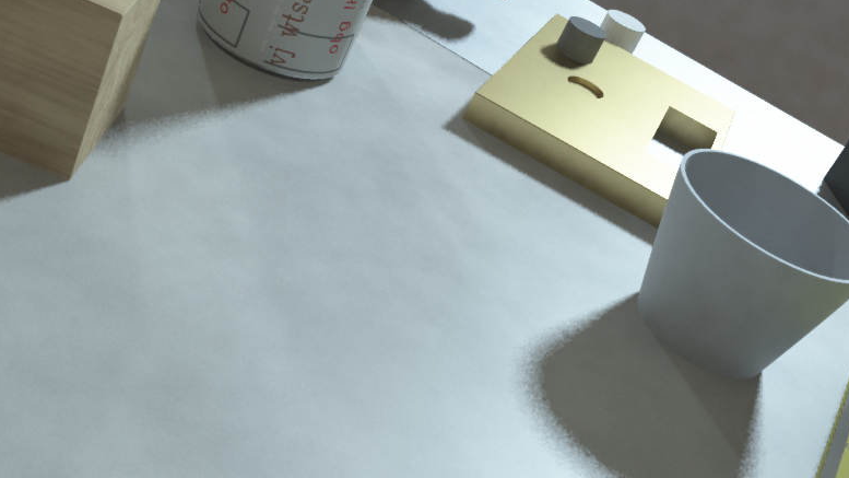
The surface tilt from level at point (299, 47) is 90 degrees.
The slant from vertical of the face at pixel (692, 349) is 14 degrees.
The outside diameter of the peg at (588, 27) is 2.3 centimetres.
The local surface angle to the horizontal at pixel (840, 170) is 90 degrees.
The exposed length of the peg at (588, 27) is 1.7 centimetres.
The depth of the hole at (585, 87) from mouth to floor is 0.3 centimetres.
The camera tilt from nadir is 61 degrees.
